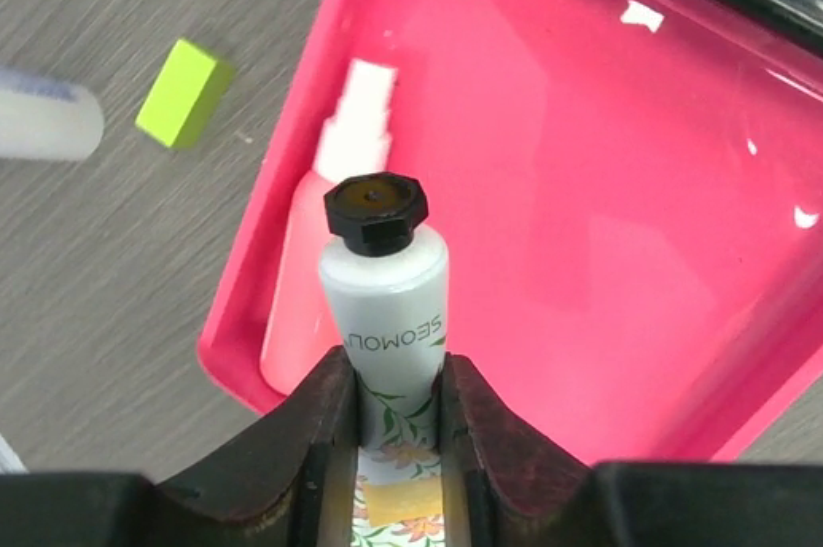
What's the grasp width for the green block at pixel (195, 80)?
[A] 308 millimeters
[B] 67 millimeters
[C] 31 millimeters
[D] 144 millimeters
[C]
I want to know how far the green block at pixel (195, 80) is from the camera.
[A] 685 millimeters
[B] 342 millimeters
[B]
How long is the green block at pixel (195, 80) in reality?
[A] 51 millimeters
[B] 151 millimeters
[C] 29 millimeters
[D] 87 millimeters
[A]
